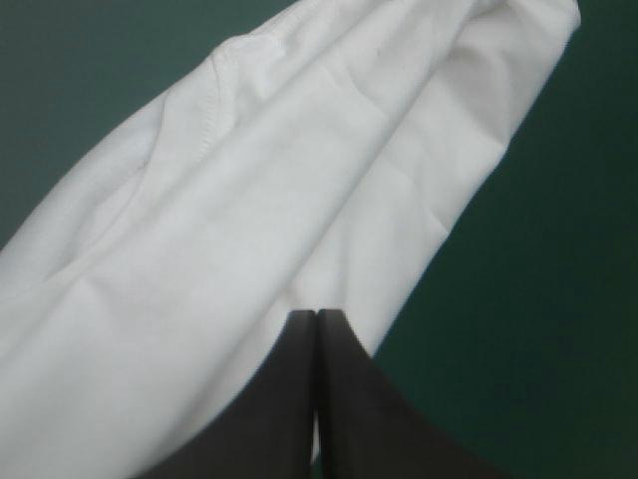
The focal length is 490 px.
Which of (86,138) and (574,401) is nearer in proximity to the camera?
(86,138)

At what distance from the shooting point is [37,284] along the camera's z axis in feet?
0.572

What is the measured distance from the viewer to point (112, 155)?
193 mm

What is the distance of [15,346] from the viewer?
0.540ft

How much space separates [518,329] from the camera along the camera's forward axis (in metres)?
0.275

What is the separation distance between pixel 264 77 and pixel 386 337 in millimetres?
135

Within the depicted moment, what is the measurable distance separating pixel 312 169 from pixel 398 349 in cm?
9.5

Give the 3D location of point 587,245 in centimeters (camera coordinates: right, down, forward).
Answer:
(17.4, 2.0, 31.8)

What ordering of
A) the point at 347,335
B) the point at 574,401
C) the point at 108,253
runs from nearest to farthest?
the point at 347,335, the point at 108,253, the point at 574,401

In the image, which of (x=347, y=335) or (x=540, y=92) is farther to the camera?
(x=540, y=92)

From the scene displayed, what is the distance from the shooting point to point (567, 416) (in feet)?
0.914

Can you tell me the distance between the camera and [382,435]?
0.223 feet

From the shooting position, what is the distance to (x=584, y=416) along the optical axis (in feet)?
0.935

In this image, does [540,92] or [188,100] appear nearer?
[188,100]

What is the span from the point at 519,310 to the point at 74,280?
0.227 metres

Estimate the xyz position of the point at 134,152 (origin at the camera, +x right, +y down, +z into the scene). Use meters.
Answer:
(-0.072, -0.025, 0.197)

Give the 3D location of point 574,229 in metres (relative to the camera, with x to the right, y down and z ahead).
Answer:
(0.164, 0.009, 0.315)

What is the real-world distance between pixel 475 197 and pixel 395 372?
11.1cm

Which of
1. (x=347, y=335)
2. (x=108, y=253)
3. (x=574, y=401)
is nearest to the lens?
(x=347, y=335)

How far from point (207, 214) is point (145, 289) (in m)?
0.038

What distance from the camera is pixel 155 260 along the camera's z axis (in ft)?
0.620

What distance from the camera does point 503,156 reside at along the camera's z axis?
29.8cm

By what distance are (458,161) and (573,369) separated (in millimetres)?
139
